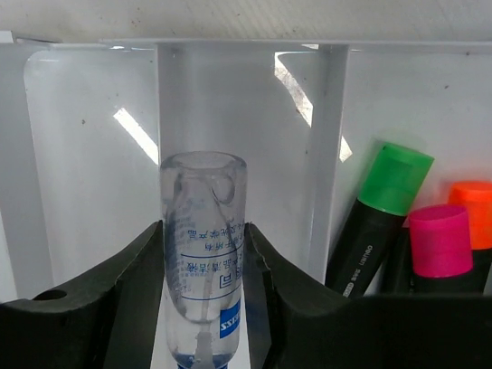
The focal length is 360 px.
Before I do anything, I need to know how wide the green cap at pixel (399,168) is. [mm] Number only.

25

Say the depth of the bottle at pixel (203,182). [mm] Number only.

125

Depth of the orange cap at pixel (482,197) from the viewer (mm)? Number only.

174

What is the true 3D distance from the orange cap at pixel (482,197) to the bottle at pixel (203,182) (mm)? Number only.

145

